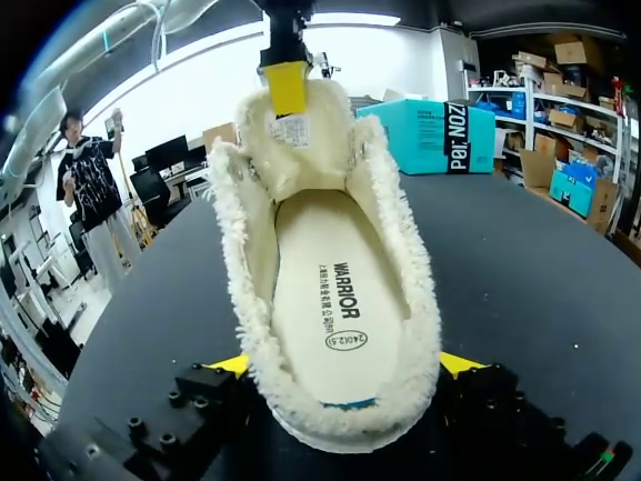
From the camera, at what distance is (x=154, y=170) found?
76.73 inches

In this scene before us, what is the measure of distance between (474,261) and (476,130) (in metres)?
0.36

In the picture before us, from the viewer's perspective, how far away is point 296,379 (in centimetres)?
6.7

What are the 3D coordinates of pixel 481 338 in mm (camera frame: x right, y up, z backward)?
(89, -52, -98)

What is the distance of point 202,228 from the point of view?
1.052 ft

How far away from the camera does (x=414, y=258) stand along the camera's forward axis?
0.08 metres

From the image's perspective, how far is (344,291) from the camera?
11.3cm

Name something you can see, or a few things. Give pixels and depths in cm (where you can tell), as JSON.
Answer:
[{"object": "tongue", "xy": [296, 149]}, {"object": "insole", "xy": [334, 299], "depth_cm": 10.9}]

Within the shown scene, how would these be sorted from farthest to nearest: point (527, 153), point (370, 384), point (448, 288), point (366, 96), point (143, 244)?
point (366, 96)
point (143, 244)
point (527, 153)
point (448, 288)
point (370, 384)

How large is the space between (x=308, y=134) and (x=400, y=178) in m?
0.29

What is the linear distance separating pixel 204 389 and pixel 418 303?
0.247 ft

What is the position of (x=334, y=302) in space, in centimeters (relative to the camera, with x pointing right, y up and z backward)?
(0.7, -2.9, -10.7)

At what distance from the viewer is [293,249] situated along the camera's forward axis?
147mm

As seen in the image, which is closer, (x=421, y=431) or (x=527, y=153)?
(x=421, y=431)

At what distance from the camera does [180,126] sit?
101.70 inches

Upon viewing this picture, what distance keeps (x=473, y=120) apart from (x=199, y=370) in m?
0.52

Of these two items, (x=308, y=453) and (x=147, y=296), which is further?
(x=147, y=296)

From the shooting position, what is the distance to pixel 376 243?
13.9 cm
